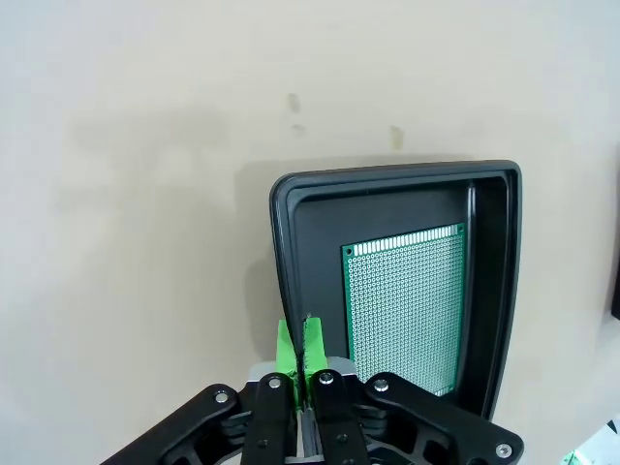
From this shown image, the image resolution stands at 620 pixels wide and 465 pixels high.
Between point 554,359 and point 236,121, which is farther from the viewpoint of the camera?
point 554,359

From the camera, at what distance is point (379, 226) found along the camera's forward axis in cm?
16.5

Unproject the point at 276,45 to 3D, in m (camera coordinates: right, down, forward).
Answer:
(-0.016, -0.097, 0.159)

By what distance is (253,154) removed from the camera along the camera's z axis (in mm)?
167

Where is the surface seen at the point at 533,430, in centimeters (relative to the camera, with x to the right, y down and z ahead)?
(23.2, 20.0, 26.8)

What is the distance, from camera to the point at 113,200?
154 mm

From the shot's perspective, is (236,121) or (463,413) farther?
(236,121)

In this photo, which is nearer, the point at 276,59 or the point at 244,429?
the point at 244,429

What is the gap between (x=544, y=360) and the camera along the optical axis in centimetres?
24.8

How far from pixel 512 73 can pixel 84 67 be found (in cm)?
26.1

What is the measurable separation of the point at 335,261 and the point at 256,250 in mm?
41

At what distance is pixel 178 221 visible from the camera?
163 millimetres

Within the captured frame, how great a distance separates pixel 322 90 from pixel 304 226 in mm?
72

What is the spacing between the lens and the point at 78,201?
0.490 feet

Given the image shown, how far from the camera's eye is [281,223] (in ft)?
0.383

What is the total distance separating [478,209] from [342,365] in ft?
0.394

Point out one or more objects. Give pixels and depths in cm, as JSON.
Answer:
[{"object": "counter", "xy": [144, 116], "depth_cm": 15.1}, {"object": "BCB", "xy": [404, 305], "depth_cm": 17.6}]

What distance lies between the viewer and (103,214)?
0.154 m
